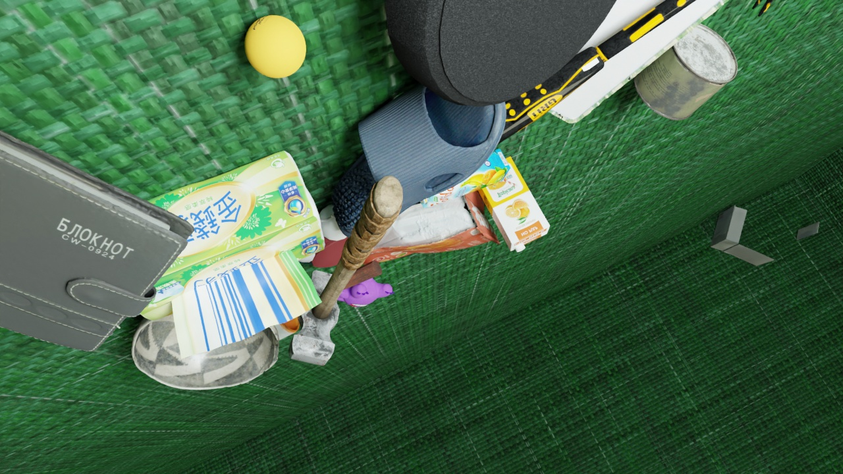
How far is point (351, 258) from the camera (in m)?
0.604
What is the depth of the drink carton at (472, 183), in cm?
79.1
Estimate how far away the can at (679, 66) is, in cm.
72.6
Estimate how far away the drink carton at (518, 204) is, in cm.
85.6
